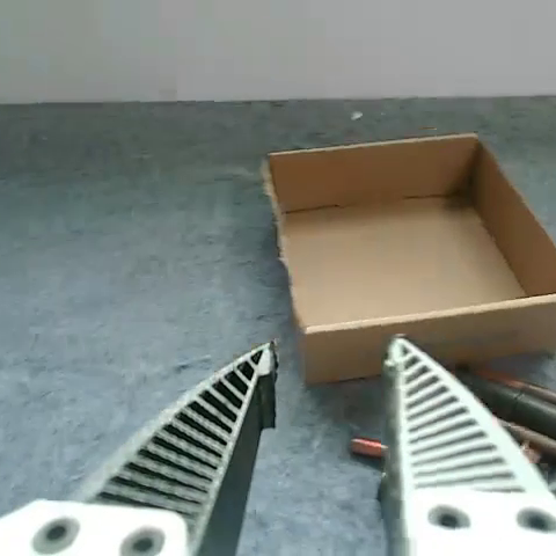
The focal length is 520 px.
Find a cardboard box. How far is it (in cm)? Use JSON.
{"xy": [408, 236], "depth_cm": 37.0}
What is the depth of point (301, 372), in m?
0.299
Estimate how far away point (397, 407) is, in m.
0.102
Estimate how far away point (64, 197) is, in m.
0.408
